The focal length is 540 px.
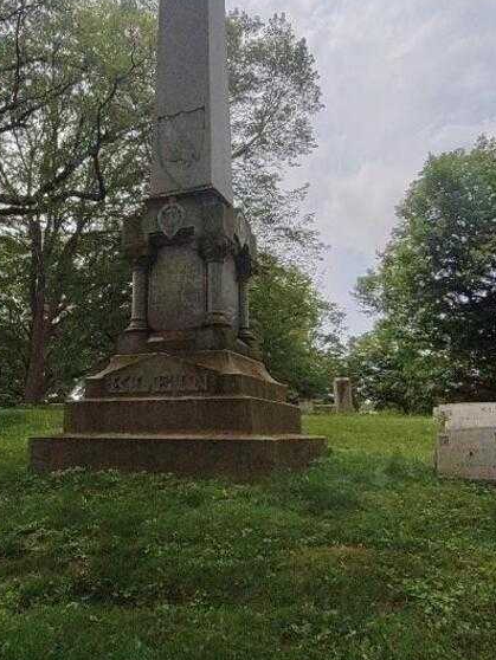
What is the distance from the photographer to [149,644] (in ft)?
9.61

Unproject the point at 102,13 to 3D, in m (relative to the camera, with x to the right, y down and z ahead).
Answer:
(-4.46, -9.64, 15.65)

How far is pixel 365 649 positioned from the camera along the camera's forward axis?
2893 millimetres

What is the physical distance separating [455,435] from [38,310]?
55.7 feet

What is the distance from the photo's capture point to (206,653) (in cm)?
283

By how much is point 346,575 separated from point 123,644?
1.48m

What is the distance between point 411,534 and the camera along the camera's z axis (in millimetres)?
4403

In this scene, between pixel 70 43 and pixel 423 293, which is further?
pixel 423 293

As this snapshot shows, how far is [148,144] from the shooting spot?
717 inches

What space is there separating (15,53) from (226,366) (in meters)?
14.1

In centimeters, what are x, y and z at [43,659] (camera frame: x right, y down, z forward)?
(-104, 165, 272)

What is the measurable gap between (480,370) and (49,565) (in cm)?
2135

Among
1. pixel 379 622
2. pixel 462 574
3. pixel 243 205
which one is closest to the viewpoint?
pixel 379 622

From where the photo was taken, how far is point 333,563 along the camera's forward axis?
12.3 ft

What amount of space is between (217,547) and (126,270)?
16260 mm

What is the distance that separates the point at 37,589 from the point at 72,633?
71 centimetres

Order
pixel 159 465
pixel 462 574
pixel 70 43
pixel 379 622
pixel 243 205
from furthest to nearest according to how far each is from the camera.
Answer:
pixel 243 205
pixel 70 43
pixel 159 465
pixel 462 574
pixel 379 622

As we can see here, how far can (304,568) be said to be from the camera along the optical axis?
367cm

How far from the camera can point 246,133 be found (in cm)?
2035

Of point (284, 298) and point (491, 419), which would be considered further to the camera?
point (284, 298)

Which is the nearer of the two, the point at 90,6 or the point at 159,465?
the point at 159,465

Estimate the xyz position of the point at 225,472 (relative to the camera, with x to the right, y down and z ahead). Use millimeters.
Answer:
(-259, 1443, 5620)

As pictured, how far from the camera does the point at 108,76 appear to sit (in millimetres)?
15965
